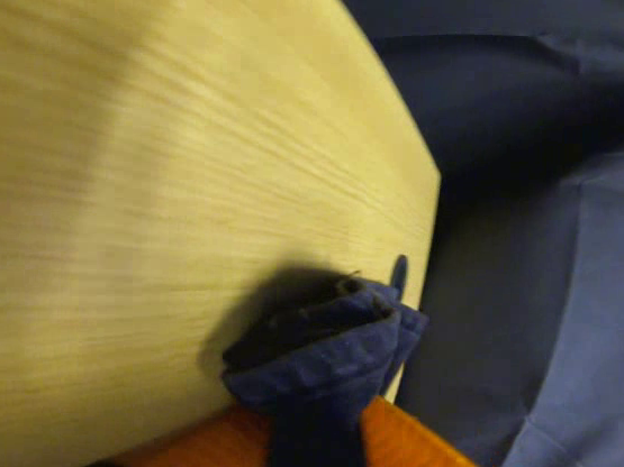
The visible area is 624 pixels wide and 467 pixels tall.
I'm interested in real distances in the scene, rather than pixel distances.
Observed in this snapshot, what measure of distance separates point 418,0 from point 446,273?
0.418m

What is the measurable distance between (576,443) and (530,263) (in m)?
0.281

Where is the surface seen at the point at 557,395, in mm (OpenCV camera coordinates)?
(288, 215, 310)

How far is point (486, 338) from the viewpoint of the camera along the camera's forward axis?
36.9 centimetres

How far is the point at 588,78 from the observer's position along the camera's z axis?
0.345 m

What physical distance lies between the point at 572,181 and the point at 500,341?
237mm

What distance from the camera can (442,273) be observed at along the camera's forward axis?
16.31 inches

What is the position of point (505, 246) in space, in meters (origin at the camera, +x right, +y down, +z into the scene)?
(0.226, 0.015, 0.377)

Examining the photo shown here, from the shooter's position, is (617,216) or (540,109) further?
(540,109)

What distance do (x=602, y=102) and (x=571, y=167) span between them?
0.135 m

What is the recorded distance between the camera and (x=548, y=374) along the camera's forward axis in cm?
32.0

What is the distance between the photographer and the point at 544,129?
385 mm

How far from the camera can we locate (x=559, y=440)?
0.292 meters

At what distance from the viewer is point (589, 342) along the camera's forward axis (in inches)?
12.06

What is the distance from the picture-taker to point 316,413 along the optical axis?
99 millimetres

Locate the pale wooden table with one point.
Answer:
[82, 198]

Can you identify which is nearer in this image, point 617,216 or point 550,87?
point 617,216
